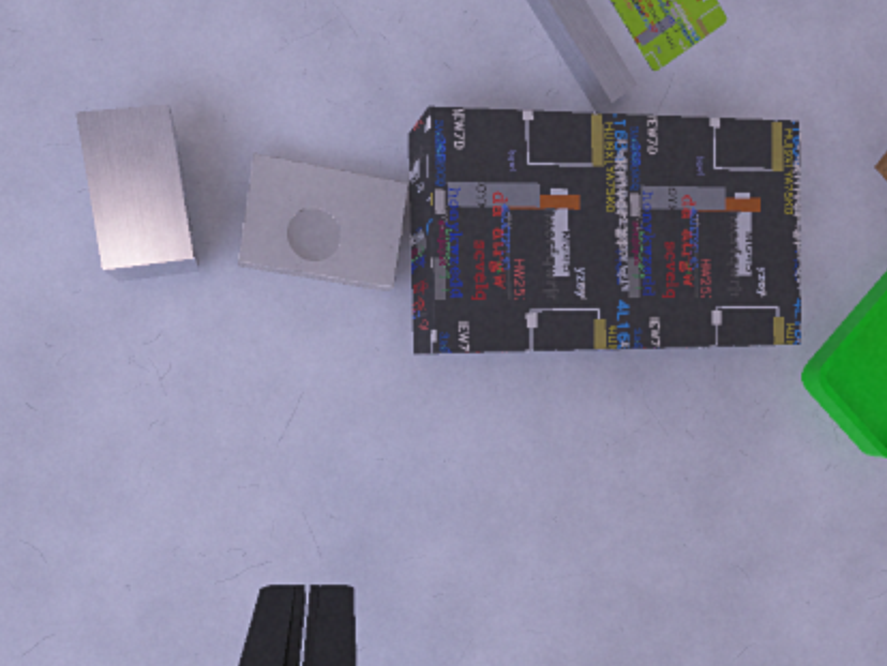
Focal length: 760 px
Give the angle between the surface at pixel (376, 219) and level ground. 0 deg
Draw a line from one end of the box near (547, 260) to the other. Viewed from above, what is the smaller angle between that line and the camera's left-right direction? 2 deg
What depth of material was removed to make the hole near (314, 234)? 4 millimeters
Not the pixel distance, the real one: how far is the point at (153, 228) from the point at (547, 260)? 177 millimeters
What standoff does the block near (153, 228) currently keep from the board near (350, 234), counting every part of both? 18 millimeters
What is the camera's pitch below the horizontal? 74 deg
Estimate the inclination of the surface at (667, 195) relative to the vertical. 90 deg
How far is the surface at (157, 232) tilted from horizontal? 0 deg
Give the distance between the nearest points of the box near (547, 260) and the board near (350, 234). 4 millimeters
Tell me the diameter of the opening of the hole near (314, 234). 26 millimeters
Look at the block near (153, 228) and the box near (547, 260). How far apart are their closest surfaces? 104 millimeters
